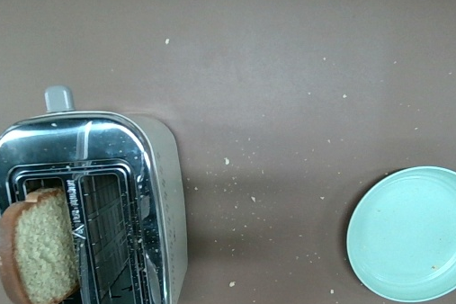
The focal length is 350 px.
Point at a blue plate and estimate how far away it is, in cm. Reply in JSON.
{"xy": [420, 229], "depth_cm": 50.1}
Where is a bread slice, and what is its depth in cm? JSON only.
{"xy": [38, 265], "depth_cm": 30.4}
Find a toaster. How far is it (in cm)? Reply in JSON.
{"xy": [114, 162], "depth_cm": 31.0}
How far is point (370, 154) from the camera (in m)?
0.485
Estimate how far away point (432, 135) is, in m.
0.478
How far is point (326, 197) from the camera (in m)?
0.499
